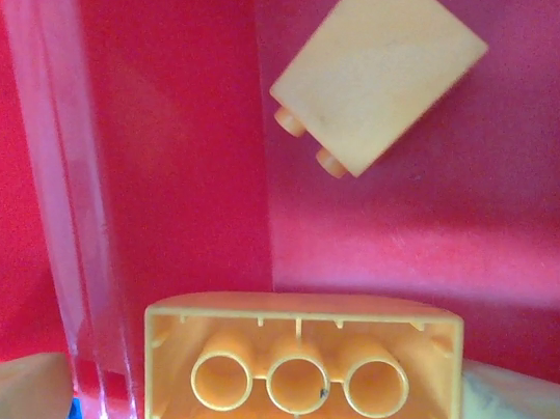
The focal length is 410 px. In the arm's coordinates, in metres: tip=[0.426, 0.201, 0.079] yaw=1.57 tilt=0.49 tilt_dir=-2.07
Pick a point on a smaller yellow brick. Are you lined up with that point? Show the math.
Smaller yellow brick: at (378, 67)
Where the gripper would land: (252, 374)
Offset right in the picture ≈ 0.020 m
Offset up in the picture ≈ 0.068 m
Picture right, in the arm's axes = (cos(yaw), sin(yaw)) = (cos(1.57), sin(1.57)) = (0.001, 1.000)
Picture up, in the arm's axes = (-sin(yaw), cos(yaw)) = (-1.000, 0.001)
Move = offset right * picture right + offset up * picture up = 0.020 * (0.001, 1.000) + 0.068 * (-1.000, 0.001) = (-0.068, 0.020) m
New position = tip + move = (0.426, 0.201) + (-0.068, 0.020) = (0.358, 0.221) m
Length of the move = sqrt((-0.068)^2 + 0.020^2) = 0.071 m
Lined up (within 0.02 m)? 0.071 >= 0.02, so no
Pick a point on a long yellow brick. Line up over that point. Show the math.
Long yellow brick: at (302, 324)
Where the gripper would land: (252, 374)
Offset right in the picture ≈ 0.013 m
Offset up in the picture ≈ 0.018 m
Picture right, in the arm's axes = (cos(yaw), sin(yaw)) = (cos(1.57), sin(1.57)) = (0.001, 1.000)
Picture up, in the arm's axes = (-sin(yaw), cos(yaw)) = (-1.000, 0.001)
Move = offset right * picture right + offset up * picture up = 0.013 * (0.001, 1.000) + 0.018 * (-1.000, 0.001) = (-0.018, 0.013) m
New position = tip + move = (0.426, 0.201) + (-0.018, 0.013) = (0.408, 0.214) m
Length of the move = sqrt((-0.018)^2 + 0.013^2) = 0.022 m
Lined up before the move (within 0.02 m)? 0.022 >= 0.02, so no
